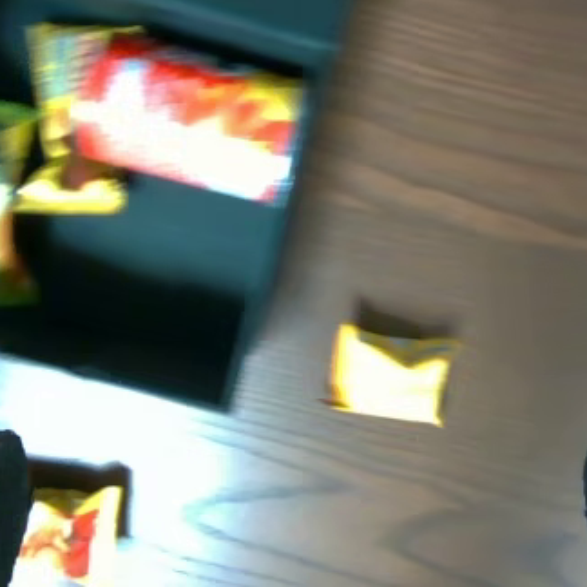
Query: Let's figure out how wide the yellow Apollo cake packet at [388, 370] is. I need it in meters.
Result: 0.067 m
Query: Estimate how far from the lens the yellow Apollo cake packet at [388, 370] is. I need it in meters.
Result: It's about 0.340 m away.
